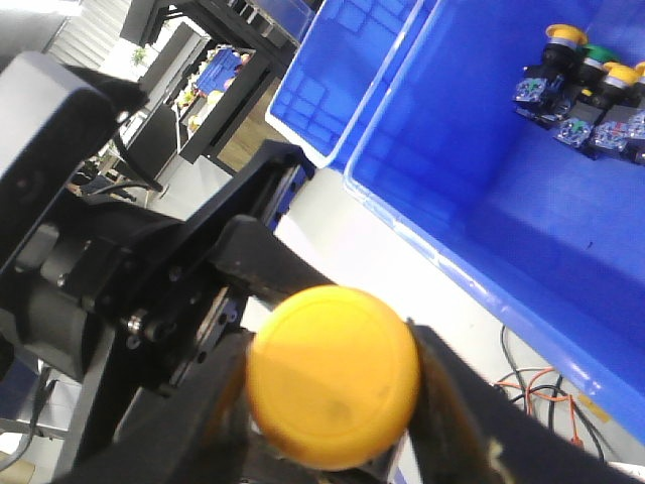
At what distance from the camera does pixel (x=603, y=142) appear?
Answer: The distance between the lens and pixel (x=603, y=142) is 42.4 centimeters.
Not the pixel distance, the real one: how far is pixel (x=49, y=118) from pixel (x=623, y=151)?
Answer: Between pixel (x=49, y=118) and pixel (x=623, y=151), the distance is 42.4 centimeters.
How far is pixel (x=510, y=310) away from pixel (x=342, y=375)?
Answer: The estimated distance from pixel (x=342, y=375) to pixel (x=510, y=310) is 19.0 centimeters.
